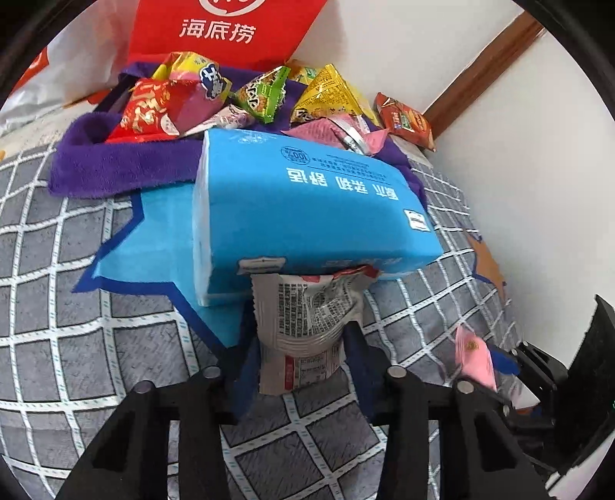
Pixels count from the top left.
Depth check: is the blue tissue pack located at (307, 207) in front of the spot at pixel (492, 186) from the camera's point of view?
Yes.
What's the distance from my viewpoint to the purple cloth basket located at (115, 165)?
Roughly 0.099 m.
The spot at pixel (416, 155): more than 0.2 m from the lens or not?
Yes.
